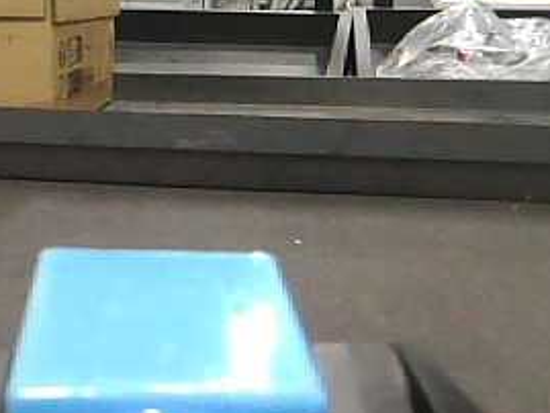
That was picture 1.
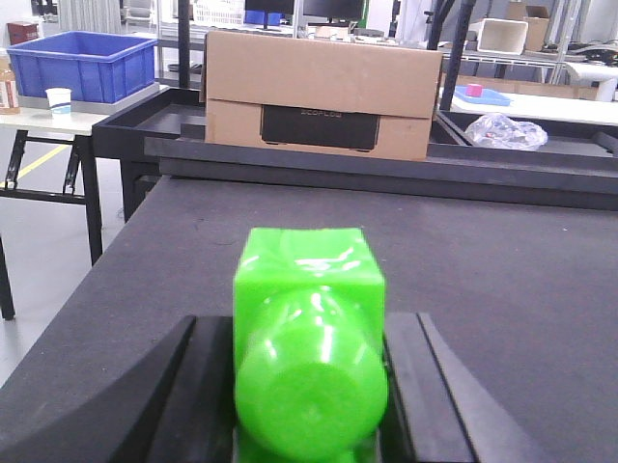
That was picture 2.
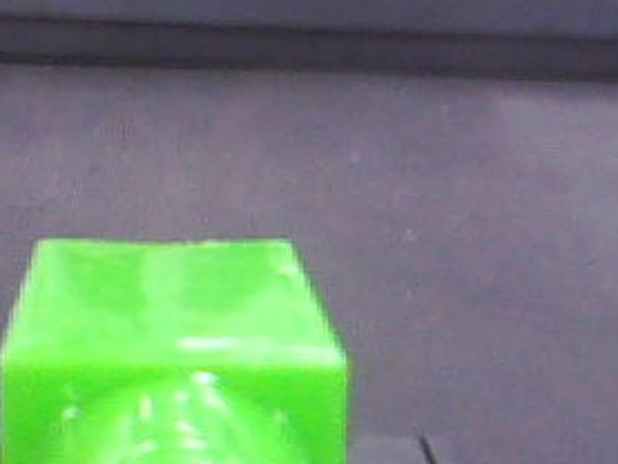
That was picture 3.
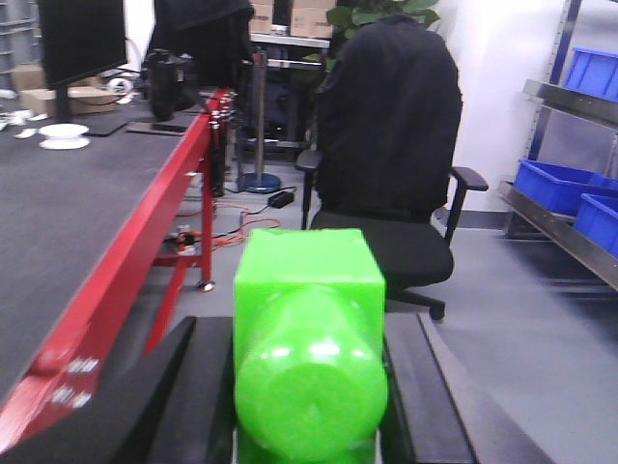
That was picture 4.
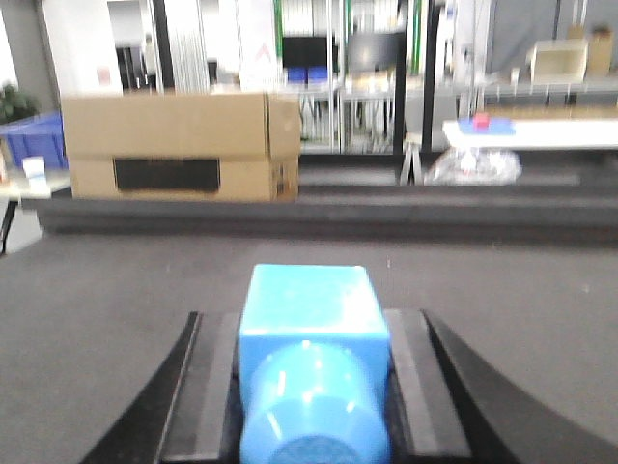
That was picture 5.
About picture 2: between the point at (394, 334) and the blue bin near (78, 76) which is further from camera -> the blue bin near (78, 76)
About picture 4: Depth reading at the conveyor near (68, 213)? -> 86.0cm
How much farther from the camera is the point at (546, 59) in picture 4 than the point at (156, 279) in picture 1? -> 225.7cm
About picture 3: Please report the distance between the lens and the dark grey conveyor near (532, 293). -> 69.5cm
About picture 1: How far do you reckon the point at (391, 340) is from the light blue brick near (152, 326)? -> 63.7cm
